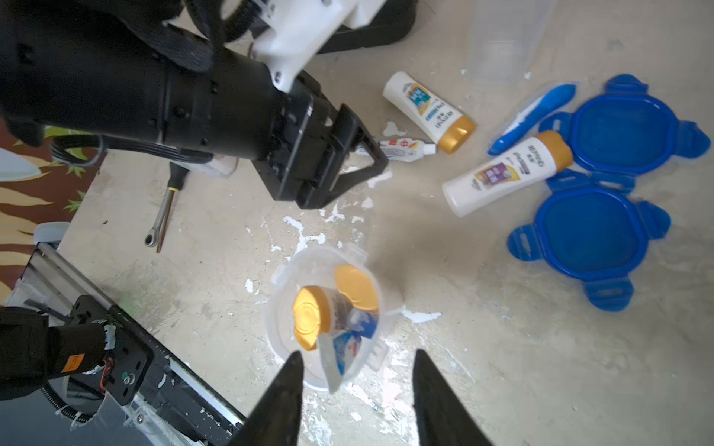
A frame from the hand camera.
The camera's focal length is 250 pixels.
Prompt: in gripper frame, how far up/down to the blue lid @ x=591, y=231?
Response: The TCP, moving up or down in the tool frame to center on the blue lid @ x=591, y=231, needs to go 2.4 centimeters down.

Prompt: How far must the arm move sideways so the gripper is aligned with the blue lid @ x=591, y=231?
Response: To be in line with the blue lid @ x=591, y=231, the fingertips should slide 22.0 centimeters to the right.

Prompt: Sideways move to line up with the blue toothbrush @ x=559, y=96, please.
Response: To be in line with the blue toothbrush @ x=559, y=96, the fingertips should slide 21.3 centimeters to the right.

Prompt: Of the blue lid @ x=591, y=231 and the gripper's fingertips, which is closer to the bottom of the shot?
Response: The gripper's fingertips are closer to the bottom edge than the blue lid @ x=591, y=231.

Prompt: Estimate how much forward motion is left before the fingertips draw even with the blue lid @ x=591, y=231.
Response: Moving straight along its axis, the tool tip reaches the level of the blue lid @ x=591, y=231 after 14.6 centimeters.

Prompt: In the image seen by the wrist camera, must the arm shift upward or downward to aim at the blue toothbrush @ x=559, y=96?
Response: In the gripper's camera frame, the direction toward the blue toothbrush @ x=559, y=96 is up.

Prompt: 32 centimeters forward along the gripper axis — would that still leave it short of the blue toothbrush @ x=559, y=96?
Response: No

